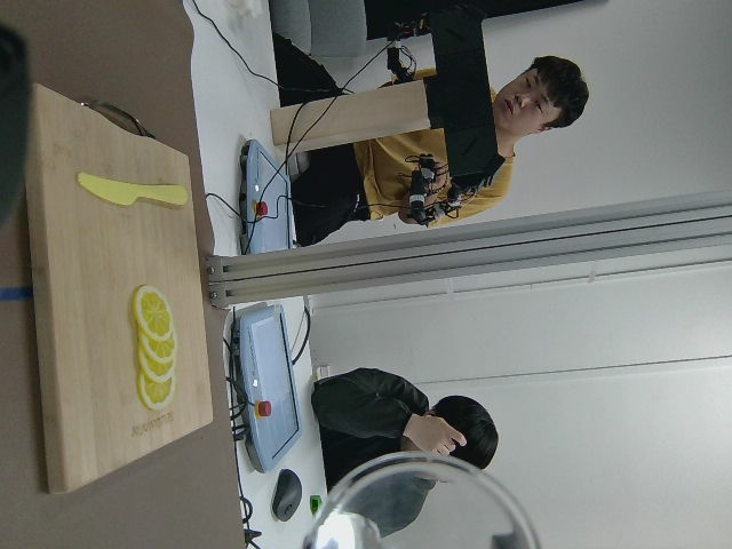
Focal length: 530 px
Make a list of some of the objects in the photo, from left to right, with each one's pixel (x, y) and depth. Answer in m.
- wooden cutting board: [89, 253]; 0.463 m
- yellow knife: [121, 193]; 0.513 m
- lemon slice: [151, 309]; 0.530 m
- lemon slice: [154, 396]; 0.523 m
- lemon slice: [154, 371]; 0.520 m
- lemon slice: [164, 352]; 0.533 m
- black computer mouse: [287, 496]; 1.073 m

